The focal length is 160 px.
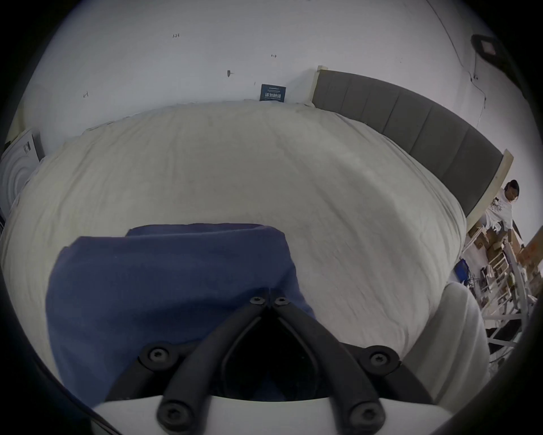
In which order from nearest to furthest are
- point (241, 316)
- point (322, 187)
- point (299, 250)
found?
point (241, 316), point (299, 250), point (322, 187)

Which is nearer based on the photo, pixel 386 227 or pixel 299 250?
pixel 299 250

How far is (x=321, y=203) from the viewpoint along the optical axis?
0.22 metres

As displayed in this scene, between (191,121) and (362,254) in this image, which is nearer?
(362,254)

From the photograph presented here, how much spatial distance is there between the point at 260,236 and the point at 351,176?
245 mm

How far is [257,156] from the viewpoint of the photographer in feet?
0.91

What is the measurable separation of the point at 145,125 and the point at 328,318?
0.64 m

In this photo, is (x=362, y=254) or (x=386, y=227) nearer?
(x=362, y=254)

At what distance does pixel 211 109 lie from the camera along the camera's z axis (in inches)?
19.71

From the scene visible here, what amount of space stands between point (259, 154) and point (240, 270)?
0.23 m

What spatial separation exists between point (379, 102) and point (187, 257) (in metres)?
0.87

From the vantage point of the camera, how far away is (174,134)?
11.93 inches

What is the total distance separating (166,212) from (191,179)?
65 mm

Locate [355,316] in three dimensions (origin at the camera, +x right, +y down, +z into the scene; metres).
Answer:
(0.080, 0.094, 0.122)

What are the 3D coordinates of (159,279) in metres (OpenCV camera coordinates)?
(-0.092, 0.051, 0.106)

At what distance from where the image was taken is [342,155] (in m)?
0.35

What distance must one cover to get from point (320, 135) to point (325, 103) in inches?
25.47

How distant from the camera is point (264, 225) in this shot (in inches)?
7.04

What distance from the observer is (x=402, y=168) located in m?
0.39

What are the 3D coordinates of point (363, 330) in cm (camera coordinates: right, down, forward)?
(8.7, 10.6, 11.2)

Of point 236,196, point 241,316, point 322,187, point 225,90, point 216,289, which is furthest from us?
point 225,90

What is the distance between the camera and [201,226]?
0.17 m

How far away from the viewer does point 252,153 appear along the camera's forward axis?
283 mm
